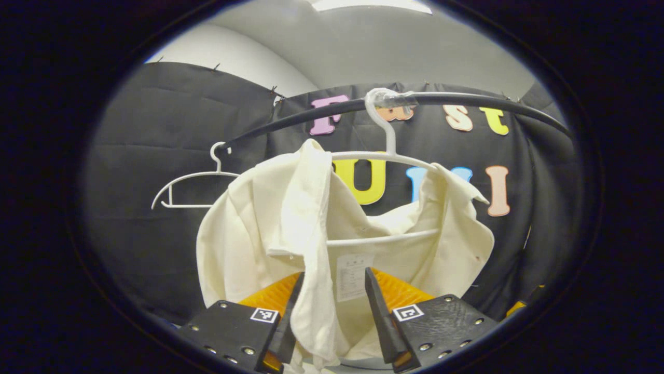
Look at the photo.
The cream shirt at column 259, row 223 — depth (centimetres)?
I'd estimate 13.6 cm.
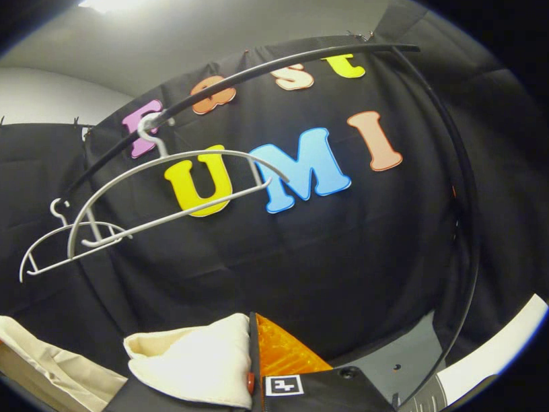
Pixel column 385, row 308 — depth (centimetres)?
I'd estimate 90.0 cm.
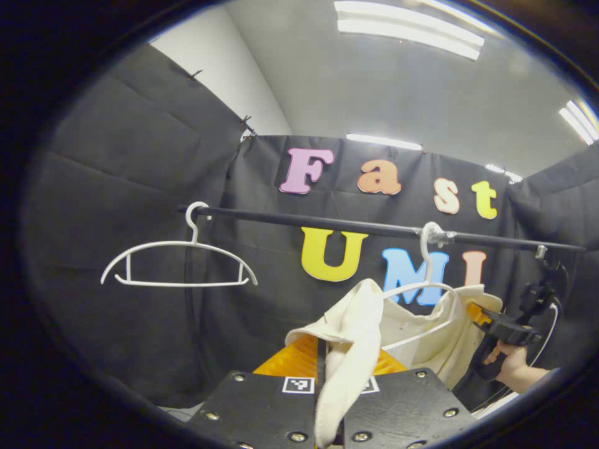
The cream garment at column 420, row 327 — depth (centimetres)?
I'd estimate 18.5 cm.
